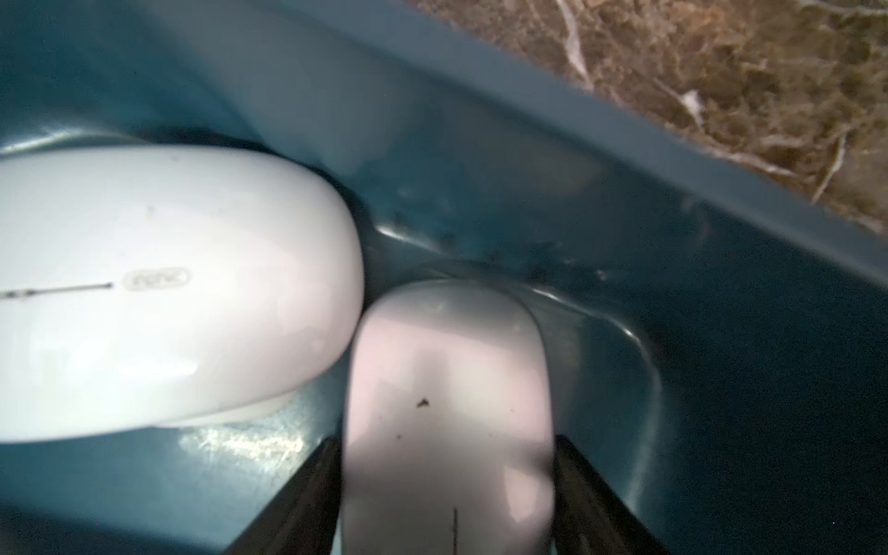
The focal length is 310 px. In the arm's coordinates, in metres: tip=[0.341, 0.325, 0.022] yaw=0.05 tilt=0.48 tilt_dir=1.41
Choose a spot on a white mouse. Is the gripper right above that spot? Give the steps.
White mouse: pixel (183, 272)
Where the gripper would land: (442, 455)
Error right in the picture ~ -0.056 m
Error up in the picture ~ 0.052 m
Picture right, in the arm's axes = (cos(yaw), sin(yaw)) = (cos(0.05), sin(0.05)) = (0.999, 0.050)
Picture up, in the arm's axes = (-sin(yaw), cos(yaw)) = (-0.050, 0.999)
Move = error right * picture right + error up * picture up = -0.056 * (0.999, 0.050) + 0.052 * (-0.050, 0.999) = (-0.059, 0.049) m
Target = tip + move = (0.341, 0.325) + (-0.059, 0.049) = (0.282, 0.374) m
Length of the move = sqrt((-0.059)**2 + 0.049**2) = 0.077 m
Lined up (within 0.02 m)? 0.077 >= 0.02, so no
